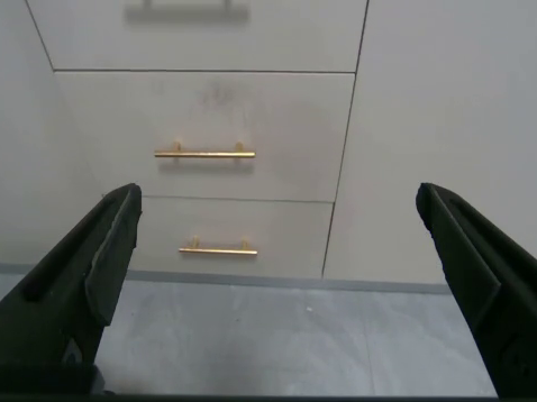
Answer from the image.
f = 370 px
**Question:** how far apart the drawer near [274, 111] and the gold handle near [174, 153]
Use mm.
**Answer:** That's roughly 155mm.

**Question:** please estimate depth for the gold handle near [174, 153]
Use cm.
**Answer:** Its depth is about 53.1cm.

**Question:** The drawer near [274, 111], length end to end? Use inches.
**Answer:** About 14.8in, I think.

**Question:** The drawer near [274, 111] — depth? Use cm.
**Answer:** 49.3cm.

